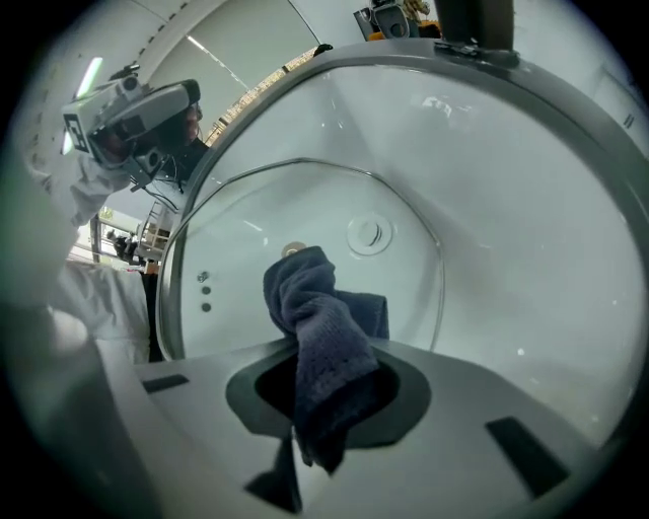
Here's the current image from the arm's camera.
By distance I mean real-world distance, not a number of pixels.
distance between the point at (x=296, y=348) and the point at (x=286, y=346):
6 millimeters
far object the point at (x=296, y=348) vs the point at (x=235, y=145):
The point at (x=235, y=145)
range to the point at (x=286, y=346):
77 millimeters
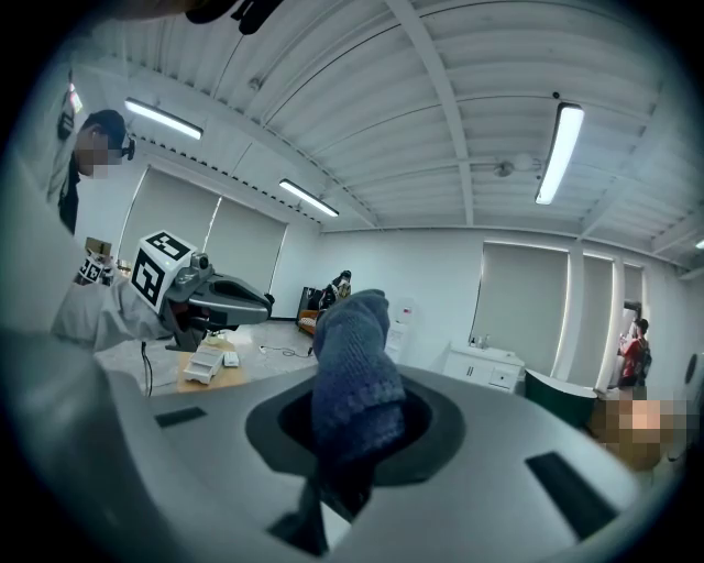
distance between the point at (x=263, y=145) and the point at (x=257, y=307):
2213 millimeters
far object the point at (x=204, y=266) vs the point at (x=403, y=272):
The point at (x=403, y=272)
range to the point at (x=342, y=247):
3942 millimeters
